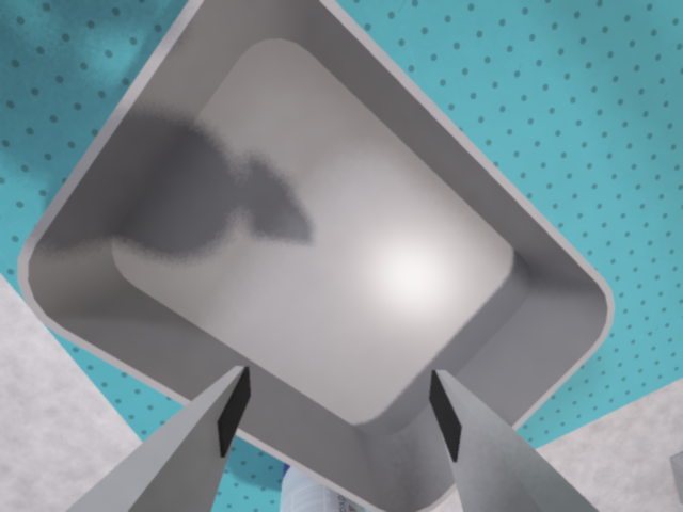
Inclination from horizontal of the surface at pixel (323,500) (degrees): 90 deg
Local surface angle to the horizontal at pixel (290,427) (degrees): 90 deg
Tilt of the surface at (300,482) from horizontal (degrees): 90 deg
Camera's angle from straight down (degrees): 15 deg
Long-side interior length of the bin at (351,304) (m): 0.274 m
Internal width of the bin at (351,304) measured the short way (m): 0.197 m
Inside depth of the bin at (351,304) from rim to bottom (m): 0.065 m
